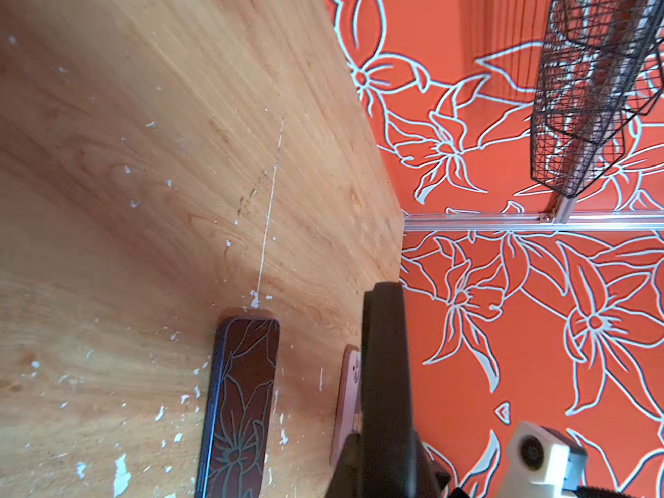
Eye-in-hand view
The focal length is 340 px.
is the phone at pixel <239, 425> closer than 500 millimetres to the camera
Yep.
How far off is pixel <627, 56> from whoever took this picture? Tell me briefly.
Somewhere near 403 millimetres.
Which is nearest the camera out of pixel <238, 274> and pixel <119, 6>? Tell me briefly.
Going with pixel <119, 6>.
